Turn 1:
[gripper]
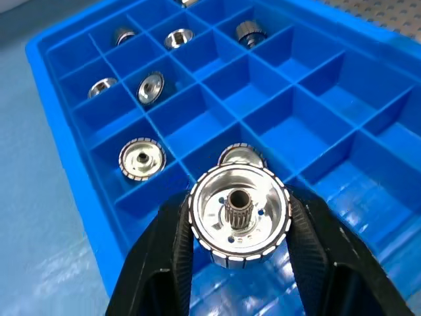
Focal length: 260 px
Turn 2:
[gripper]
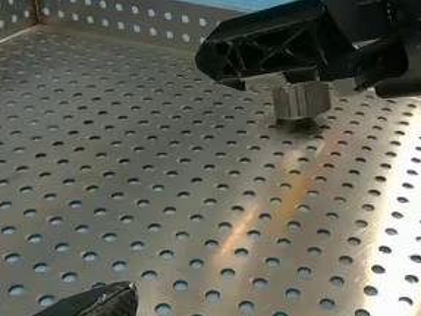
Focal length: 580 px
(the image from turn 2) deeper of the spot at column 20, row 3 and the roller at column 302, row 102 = spot at column 20, row 3
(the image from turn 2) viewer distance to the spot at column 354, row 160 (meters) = 0.339
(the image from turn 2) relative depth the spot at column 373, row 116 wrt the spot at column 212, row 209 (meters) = 0.081
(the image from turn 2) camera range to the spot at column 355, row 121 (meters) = 0.380
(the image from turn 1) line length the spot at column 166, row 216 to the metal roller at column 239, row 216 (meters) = 0.024
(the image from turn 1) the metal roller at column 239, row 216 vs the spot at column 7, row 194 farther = spot at column 7, row 194
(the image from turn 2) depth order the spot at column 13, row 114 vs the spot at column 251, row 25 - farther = spot at column 13, row 114
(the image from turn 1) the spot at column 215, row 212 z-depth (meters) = 0.097
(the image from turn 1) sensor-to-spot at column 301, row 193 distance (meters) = 0.092
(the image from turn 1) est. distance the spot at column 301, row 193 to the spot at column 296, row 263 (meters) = 0.024
